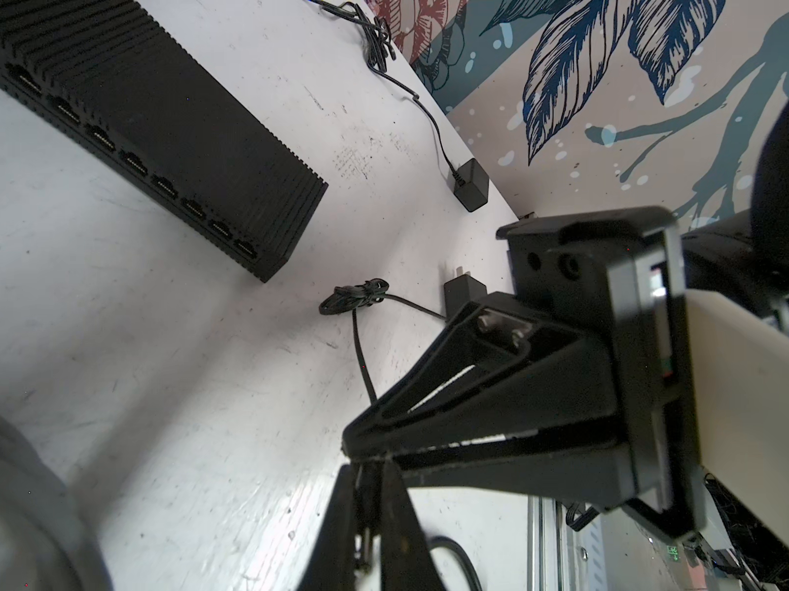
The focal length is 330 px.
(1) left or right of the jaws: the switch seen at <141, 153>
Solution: Left
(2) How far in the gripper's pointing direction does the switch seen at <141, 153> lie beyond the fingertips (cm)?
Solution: 9.1 centimetres
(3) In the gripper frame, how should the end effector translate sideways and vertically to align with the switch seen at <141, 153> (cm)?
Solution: Left 9.5 centimetres; up 7.3 centimetres
